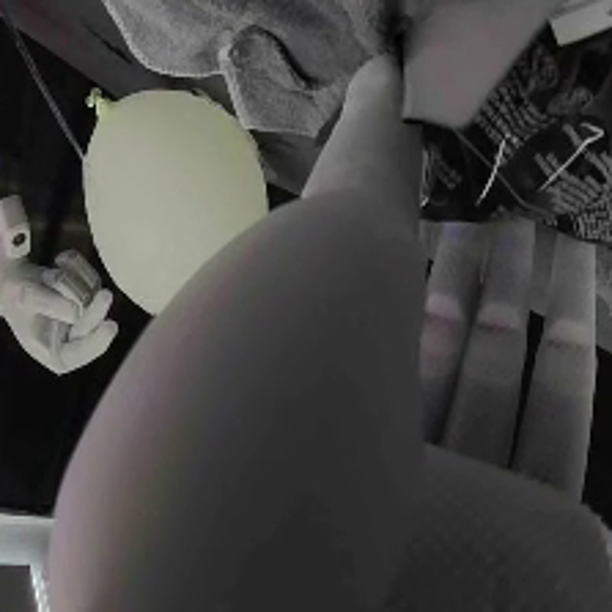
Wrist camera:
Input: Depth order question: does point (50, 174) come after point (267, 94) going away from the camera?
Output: yes
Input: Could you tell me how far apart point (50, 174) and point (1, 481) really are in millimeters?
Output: ~1202 mm
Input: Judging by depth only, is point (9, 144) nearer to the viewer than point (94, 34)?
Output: no
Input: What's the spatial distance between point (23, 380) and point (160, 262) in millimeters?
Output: ~1426 mm
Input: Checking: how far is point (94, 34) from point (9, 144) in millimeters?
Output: ~910 mm
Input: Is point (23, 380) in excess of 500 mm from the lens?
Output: yes
